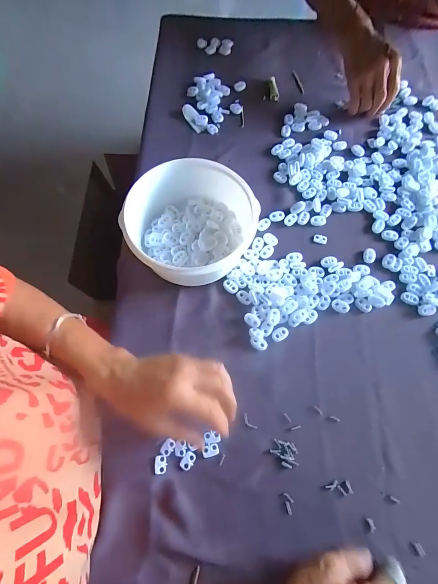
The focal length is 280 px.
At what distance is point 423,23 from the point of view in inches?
22.11

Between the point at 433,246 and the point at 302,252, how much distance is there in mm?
188

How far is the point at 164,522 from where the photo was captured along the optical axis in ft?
0.983

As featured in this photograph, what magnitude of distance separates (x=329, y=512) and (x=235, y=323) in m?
0.231

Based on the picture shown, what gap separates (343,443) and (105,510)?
274 mm

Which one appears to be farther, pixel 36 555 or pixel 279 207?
pixel 279 207

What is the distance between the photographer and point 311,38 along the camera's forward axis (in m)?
0.544

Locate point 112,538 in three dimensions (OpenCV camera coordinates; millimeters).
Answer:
(-113, 260, 295)

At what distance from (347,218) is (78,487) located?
0.469 meters

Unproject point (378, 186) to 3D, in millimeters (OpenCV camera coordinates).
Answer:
(245, -163, 444)

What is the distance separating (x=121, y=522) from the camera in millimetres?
299

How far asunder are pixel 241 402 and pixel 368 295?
21.8 centimetres

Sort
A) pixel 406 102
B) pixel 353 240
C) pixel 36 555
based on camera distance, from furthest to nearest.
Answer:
pixel 406 102, pixel 353 240, pixel 36 555

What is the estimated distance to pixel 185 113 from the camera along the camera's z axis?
497 mm

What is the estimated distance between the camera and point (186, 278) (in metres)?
0.380

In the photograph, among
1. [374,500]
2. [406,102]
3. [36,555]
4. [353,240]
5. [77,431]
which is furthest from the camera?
[406,102]

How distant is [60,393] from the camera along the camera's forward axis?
0.255 m

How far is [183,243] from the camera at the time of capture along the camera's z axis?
39.2 centimetres

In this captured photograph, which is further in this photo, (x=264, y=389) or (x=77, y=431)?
(x=264, y=389)

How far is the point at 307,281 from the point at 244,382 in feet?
0.519

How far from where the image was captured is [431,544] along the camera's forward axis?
0.970 feet

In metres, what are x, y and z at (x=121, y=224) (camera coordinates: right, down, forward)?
(-0.118, -0.082, 0.341)

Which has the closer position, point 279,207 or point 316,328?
point 316,328
